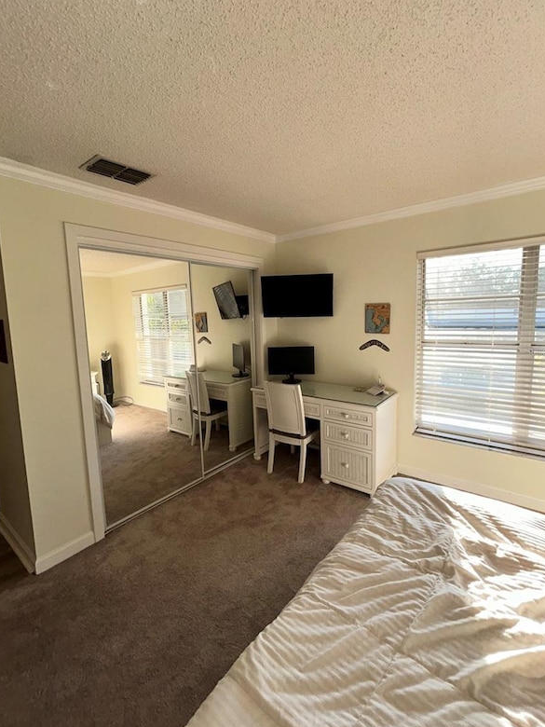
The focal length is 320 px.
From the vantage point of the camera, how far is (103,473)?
253 cm

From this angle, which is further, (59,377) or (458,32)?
(59,377)

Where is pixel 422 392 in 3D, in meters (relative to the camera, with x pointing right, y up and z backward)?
(1.42, -0.27, -3.08)

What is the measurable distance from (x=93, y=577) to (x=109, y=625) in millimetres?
423

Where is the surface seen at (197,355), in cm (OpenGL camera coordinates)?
(-72, 8, -308)

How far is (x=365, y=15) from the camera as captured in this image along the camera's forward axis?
99 centimetres

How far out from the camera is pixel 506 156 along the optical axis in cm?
196

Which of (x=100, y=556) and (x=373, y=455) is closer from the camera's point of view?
(x=100, y=556)

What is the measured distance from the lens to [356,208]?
2894 millimetres

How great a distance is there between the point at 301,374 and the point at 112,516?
2.23 m

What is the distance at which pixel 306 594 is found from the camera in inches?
45.2

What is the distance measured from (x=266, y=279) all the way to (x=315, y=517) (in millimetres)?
2377

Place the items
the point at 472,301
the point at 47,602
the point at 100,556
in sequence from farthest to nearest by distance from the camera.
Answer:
the point at 472,301 → the point at 100,556 → the point at 47,602

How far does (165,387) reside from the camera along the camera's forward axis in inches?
117

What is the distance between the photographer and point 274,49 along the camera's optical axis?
3.66ft

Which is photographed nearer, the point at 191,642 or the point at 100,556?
the point at 191,642

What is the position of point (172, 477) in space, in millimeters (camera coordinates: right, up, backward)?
(-940, -1066, -3103)

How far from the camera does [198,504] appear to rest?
2862 millimetres

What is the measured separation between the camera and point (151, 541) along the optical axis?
95.4 inches

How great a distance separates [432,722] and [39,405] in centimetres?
233

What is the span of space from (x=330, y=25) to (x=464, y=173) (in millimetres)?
1665

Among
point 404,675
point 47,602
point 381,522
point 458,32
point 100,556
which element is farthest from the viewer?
point 100,556

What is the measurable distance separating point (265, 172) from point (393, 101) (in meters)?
0.93
